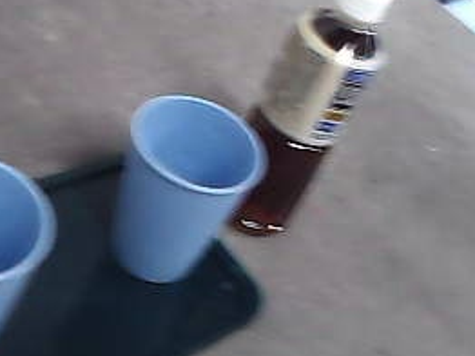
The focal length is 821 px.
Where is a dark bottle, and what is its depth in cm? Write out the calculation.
Location: (313, 97)
Edge pixels: (265, 80), (343, 126)
Size in the image = sqrt((343 - 265)**2 + (126 - 80)**2) = 91 px
Actual size ~ 6.2 cm
Depth = focal length * actual size / size in the image = 821 * 6.2 / 91 = 55.9 cm
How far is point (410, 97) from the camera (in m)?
0.872
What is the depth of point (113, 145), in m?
0.648
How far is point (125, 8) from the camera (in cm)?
79.5
